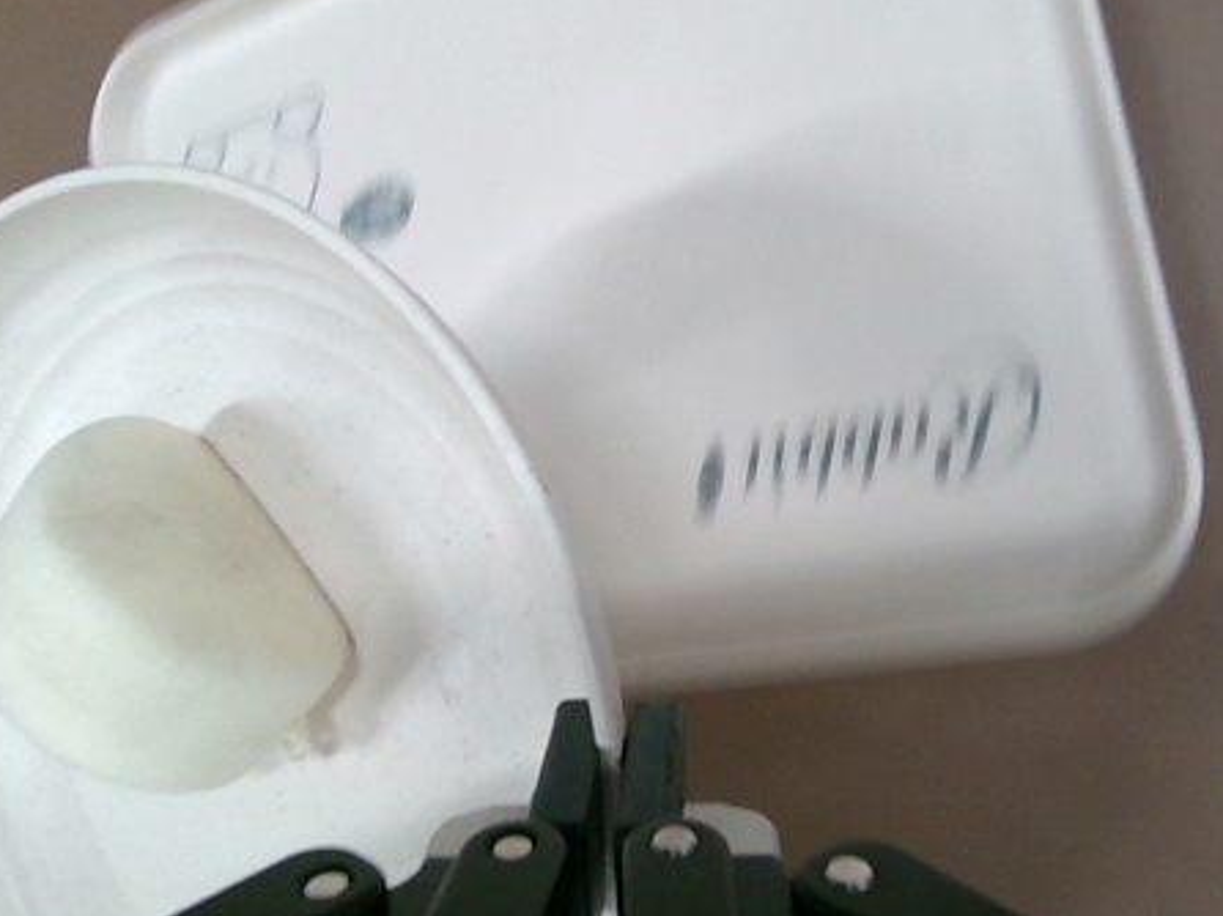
Prompt: gripper aperture needed for the bun @ (146, 596)?
Response: 6.1 cm

Prompt: Depth to the bun @ (146, 596), please.
Response: 17.5 cm

Prompt: What's the distance from my viewpoint to the tray @ (845, 207)?
Response: 24.3 cm

